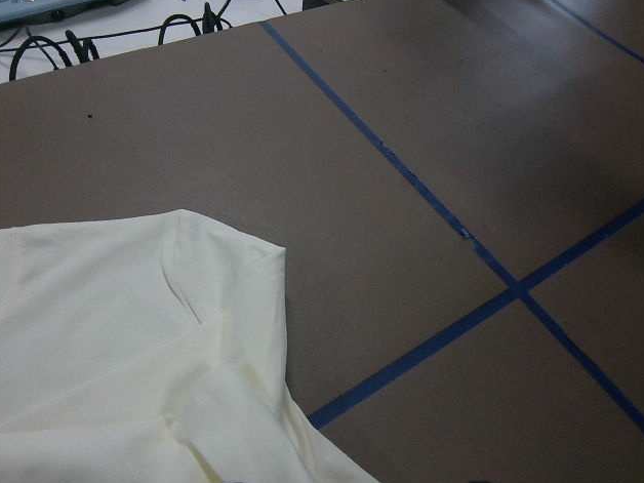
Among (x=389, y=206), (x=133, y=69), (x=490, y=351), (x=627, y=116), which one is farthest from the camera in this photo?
(x=627, y=116)

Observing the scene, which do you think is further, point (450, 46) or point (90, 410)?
point (450, 46)

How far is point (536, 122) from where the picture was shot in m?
0.490

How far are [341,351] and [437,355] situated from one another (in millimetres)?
65

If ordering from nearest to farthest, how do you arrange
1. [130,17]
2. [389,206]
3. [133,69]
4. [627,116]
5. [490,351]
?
[490,351]
[389,206]
[133,69]
[627,116]
[130,17]

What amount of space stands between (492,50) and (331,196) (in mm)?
316

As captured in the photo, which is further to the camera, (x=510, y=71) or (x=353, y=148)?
(x=510, y=71)

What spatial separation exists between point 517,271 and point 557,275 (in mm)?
33

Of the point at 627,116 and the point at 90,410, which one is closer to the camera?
the point at 90,410

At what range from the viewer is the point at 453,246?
0.380m

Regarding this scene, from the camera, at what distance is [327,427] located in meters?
0.287

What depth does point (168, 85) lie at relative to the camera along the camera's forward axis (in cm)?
45.7

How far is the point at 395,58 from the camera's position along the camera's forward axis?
0.529 meters

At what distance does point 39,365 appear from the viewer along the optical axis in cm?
28.8

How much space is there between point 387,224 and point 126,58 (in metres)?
0.311

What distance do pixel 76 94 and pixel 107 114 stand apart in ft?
0.131

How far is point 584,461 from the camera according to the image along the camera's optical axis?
0.954 feet

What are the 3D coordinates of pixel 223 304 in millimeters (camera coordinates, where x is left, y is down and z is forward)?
(68, 43, 328)

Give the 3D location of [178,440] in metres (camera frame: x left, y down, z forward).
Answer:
(0.081, 0.113, 0.270)

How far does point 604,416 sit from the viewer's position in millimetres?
310

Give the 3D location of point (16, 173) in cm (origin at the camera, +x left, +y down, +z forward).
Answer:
(23.9, -5.3, 37.3)

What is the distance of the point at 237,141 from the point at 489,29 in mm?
372

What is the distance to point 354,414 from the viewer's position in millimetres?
293
